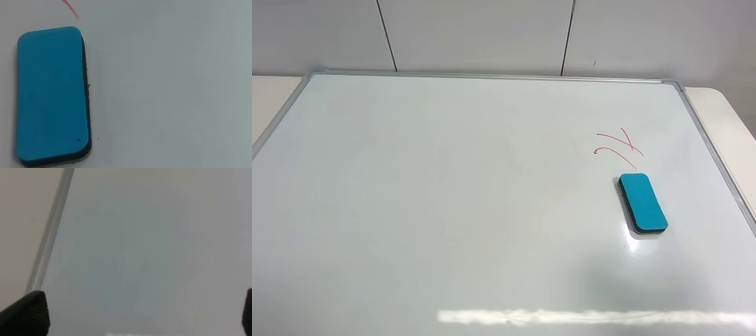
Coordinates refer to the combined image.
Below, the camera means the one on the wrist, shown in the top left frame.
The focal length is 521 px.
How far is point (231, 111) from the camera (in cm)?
41.8
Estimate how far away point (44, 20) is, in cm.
47.2
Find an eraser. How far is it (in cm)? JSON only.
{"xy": [50, 95], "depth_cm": 39.8}
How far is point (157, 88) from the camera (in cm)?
42.9
